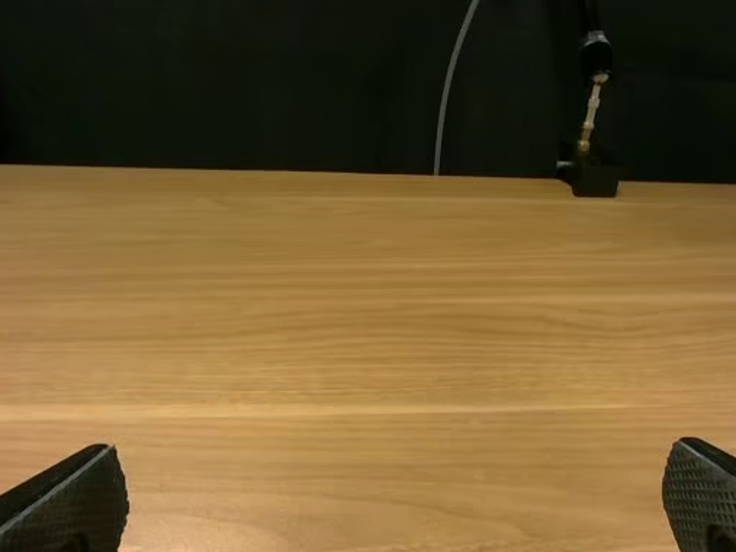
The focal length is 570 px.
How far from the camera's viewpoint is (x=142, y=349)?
34.9cm

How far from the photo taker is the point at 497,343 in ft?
1.200

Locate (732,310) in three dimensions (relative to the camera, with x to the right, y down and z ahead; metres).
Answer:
(0.271, 0.025, 0.411)

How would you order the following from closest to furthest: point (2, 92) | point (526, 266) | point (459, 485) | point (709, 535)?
1. point (709, 535)
2. point (459, 485)
3. point (526, 266)
4. point (2, 92)

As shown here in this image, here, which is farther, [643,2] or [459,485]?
[643,2]

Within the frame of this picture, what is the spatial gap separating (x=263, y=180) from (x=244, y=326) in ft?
0.821

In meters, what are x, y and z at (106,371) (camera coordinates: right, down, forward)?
(-0.150, 0.055, 0.330)

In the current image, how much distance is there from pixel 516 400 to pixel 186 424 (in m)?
0.180

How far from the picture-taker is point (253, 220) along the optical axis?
0.506 meters

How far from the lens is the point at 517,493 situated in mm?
267

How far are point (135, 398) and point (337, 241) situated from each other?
0.215 meters

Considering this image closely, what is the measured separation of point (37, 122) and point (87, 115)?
0.186 feet

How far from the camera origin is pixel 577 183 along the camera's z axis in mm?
580

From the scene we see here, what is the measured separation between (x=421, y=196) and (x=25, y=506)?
1.704 ft

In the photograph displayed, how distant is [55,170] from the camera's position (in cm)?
58.6

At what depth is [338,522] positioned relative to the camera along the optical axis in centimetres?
25.1

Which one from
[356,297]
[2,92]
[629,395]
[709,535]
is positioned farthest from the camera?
[2,92]

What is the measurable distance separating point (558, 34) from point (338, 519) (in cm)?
56.8

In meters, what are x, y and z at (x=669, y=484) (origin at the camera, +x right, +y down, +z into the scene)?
(0.043, 0.030, 0.080)

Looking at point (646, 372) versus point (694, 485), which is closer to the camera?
point (694, 485)

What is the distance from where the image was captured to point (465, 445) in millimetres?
292

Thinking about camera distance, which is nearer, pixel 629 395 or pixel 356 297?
pixel 629 395

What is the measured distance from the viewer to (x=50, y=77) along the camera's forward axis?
60.3 cm
